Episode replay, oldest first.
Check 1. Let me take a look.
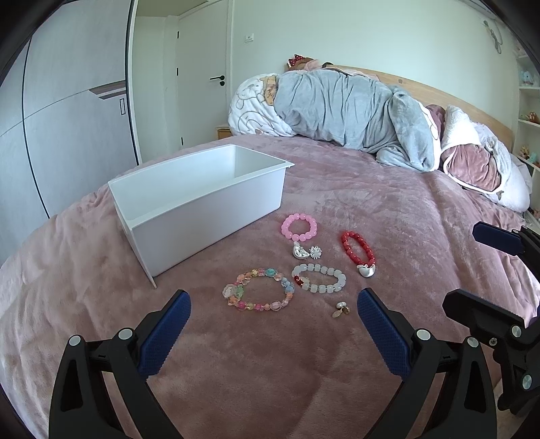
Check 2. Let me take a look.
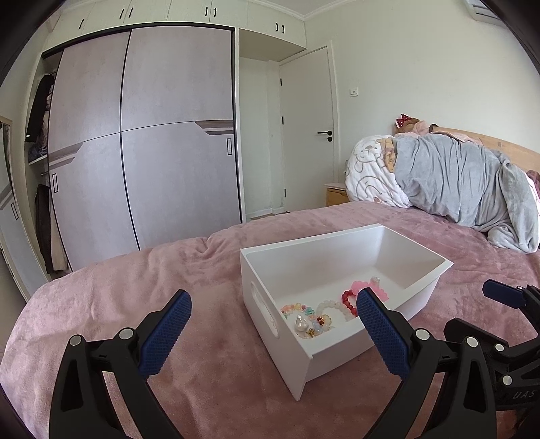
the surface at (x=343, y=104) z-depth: 160.2 centimeters.
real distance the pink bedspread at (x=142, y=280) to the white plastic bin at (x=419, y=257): 52.4 centimeters.
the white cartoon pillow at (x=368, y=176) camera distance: 90.0 centimeters.
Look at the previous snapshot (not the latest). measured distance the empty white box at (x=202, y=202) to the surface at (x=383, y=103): 95.7 centimeters.
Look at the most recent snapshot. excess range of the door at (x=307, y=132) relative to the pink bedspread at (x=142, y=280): 174.0 centimeters.
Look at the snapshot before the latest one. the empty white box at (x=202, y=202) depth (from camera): 25.5 centimeters.
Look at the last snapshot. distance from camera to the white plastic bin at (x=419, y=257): 30.4 centimeters.
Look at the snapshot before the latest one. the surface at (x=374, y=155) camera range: 85.0 centimeters.
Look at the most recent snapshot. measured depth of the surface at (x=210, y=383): 18.0 centimeters.
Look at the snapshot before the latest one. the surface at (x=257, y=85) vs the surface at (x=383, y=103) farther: The surface at (x=257, y=85).
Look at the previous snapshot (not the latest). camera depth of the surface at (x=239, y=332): 20.0 centimeters.
